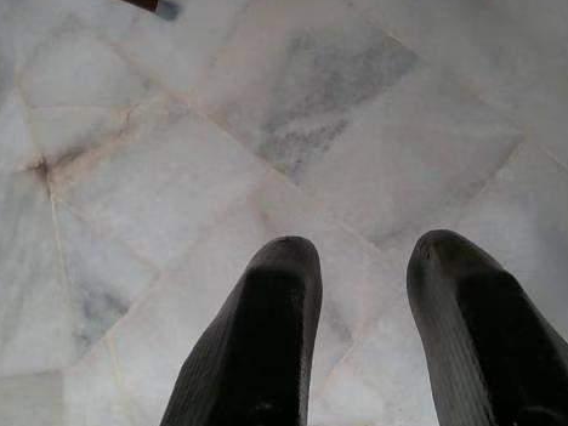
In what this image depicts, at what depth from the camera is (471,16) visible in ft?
2.177

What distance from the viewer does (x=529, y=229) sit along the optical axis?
627 millimetres

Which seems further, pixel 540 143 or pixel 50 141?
pixel 50 141

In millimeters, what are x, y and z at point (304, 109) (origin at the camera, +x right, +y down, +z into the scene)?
(30, -150, 712)

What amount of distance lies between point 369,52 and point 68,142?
49.3cm

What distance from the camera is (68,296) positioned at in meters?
0.790

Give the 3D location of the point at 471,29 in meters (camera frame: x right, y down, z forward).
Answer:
(0.262, -0.257, 0.662)

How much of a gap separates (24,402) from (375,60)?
75.7 centimetres

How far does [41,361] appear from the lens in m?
0.797

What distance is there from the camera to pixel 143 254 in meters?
0.761

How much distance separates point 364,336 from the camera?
667 millimetres

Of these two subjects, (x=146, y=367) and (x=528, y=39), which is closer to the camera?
(x=528, y=39)

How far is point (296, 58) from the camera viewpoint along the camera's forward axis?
72.0 centimetres

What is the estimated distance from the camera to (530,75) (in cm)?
63.9

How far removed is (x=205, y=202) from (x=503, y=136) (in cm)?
43.5

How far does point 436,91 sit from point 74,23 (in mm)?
593

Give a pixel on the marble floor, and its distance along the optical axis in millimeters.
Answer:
(336, 89), 703 millimeters
